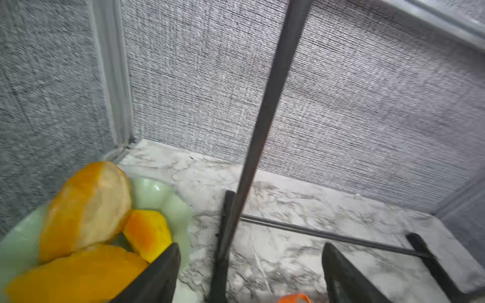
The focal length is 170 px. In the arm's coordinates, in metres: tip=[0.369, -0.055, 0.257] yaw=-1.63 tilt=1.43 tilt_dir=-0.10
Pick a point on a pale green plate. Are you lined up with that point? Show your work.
Pale green plate: pixel (157, 194)
Spot straight below the gripper: below the picture
Gap right in the picture ≈ -0.122 m
Gap up in the picture ≈ 0.177 m
Picture right, in the arm's axes = (cos(yaw), sin(yaw)) = (cos(-1.63), sin(-1.63)) = (-0.059, -0.998)
Picture up, in the arm's axes = (-sin(yaw), cos(yaw)) = (0.998, -0.059)
Move = gap right * picture right + gap up * picture up = -0.122 * (-0.059, -0.998) + 0.177 * (0.998, -0.059) = (0.184, 0.111) m
New position = tip + move = (0.369, -0.055) + (0.184, 0.111) = (0.553, 0.056) m
Distance to move = sqrt(0.184^2 + 0.111^2) = 0.215 m
Lined up (within 0.02 m)? 0.215 >= 0.02, so no
